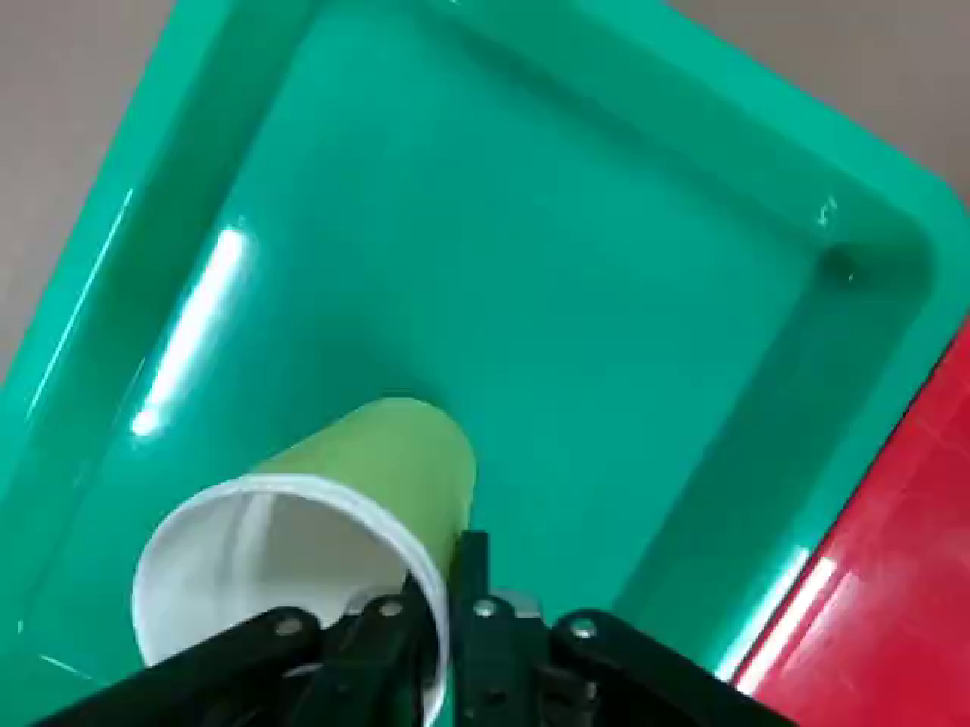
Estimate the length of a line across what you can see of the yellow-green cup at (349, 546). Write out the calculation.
Physical span ≈ 5.5 cm
Opposite edges: (176, 509), (447, 567)
Apparent span = √((447 - 176)² + (567 - 509)²) = 277 px
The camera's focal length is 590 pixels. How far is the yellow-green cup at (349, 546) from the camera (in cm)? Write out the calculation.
Distance = focal length × physical span / apparent span = 590 × 5.5 / 277 = 11.7 cm
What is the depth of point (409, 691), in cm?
10.3
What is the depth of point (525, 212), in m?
0.201
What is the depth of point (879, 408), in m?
0.183
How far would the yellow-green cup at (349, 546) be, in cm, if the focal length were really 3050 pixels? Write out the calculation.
Distance = focal length × physical span / apparent span = 3050 × 5.5 / 277 = 60.6 cm
